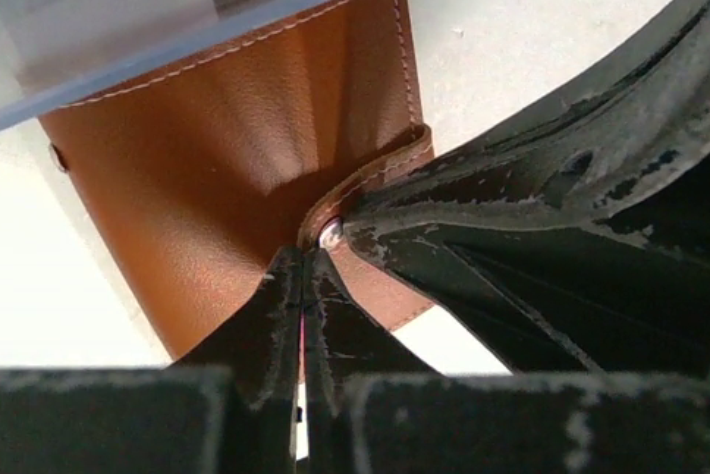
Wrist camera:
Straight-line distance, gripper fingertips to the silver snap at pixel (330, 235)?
1.0 centimeters
